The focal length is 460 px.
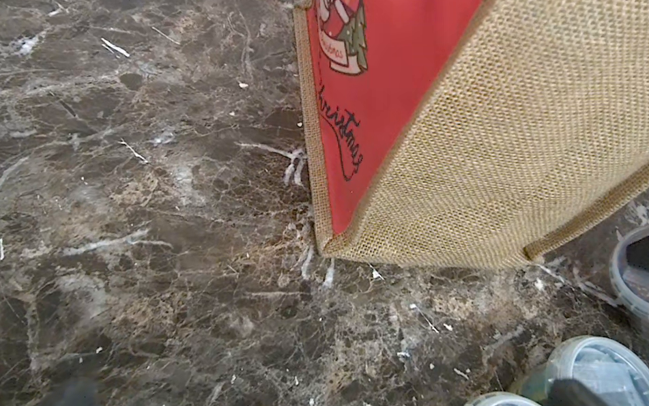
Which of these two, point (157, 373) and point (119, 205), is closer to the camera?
point (157, 373)

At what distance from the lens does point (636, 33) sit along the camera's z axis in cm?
18.7

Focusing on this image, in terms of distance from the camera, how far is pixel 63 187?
29.0cm

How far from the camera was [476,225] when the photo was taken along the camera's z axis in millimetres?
289

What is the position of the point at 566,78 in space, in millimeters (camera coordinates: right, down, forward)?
(108, -53, 201)

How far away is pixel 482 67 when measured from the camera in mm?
195

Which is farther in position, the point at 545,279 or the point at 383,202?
the point at 545,279

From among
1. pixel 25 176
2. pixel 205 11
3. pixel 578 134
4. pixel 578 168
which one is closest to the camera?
pixel 578 134

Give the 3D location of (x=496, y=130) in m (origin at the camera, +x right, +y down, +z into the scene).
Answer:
(0.085, -0.035, 0.226)

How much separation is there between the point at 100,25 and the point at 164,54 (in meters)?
0.056

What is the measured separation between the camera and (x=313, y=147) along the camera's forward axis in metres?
0.357

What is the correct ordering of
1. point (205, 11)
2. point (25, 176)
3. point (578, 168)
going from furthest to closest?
point (205, 11)
point (25, 176)
point (578, 168)

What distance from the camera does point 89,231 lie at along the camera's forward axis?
283 mm

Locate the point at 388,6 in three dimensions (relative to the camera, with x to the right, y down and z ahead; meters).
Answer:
(0.035, -0.101, 0.239)

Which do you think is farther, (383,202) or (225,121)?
(225,121)

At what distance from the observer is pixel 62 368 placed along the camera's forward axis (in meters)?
0.248

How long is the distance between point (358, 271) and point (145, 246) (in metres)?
0.141

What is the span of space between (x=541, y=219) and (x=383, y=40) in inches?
5.76

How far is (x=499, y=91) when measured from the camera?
8.10 inches

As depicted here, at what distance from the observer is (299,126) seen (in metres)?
0.368

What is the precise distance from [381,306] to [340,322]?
1.27 inches
